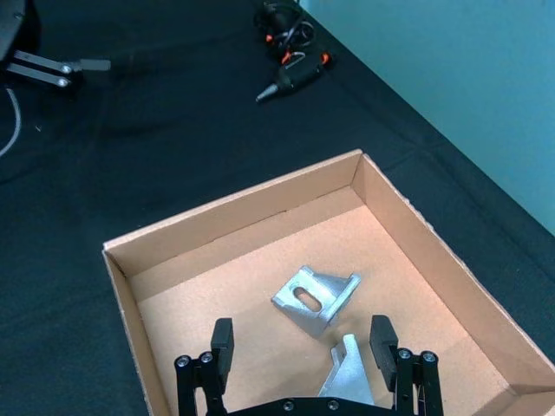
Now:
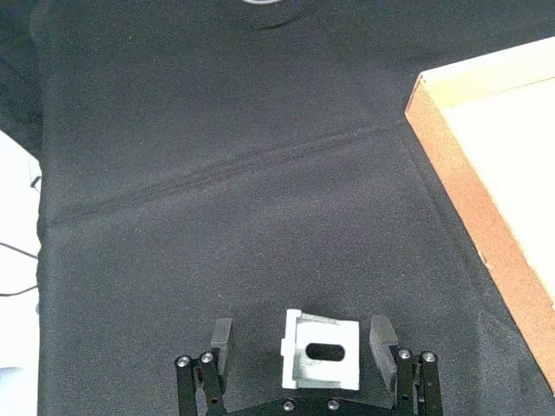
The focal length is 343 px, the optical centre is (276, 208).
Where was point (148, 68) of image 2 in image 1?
out of view
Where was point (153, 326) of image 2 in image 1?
out of view
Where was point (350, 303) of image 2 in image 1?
out of view
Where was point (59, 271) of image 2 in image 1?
out of view
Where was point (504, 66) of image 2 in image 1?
[202, 221]
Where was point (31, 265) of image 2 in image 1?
out of view
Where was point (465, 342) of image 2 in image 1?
out of view
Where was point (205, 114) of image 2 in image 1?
out of view
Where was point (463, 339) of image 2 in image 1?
out of view
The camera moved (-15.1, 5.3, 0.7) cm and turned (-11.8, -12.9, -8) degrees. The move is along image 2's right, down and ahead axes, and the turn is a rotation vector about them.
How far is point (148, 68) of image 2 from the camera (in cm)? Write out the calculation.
In image 1: out of view, so can't triangulate
Estimated depth: about 29.0 cm
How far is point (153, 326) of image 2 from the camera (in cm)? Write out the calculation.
In image 1: out of view, so can't triangulate
Estimated depth: about 20.5 cm
